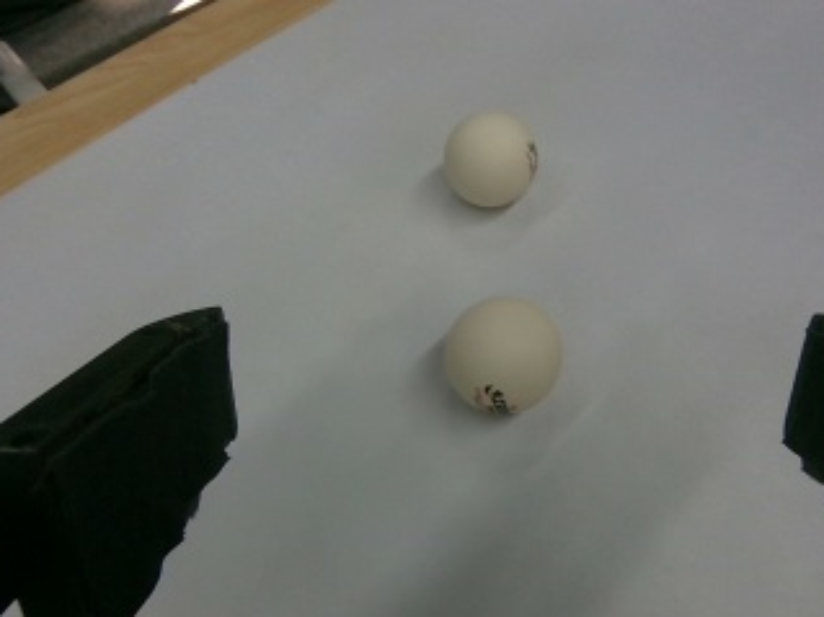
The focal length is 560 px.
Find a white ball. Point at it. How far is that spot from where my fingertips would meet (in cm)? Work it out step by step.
Where the fingertips would meet: pixel (504, 347), depth ~ 11.4 cm
White ball: pixel (489, 166), depth ~ 22.7 cm
Forward = object depth - fingertip depth = 22.7 - 11.4 = 11.3 cm
Right of the fingertips ~ 0.3 cm
Down from the fingertips ~ -6.6 cm
Total distance = sqrt(forward**2 + right**2 + down**2) = sqrt(11.3**2 + 0.3**2 + (-6.6)**2) = 13.1 cm
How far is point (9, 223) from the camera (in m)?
0.267
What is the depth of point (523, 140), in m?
0.230
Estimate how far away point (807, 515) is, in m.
0.181
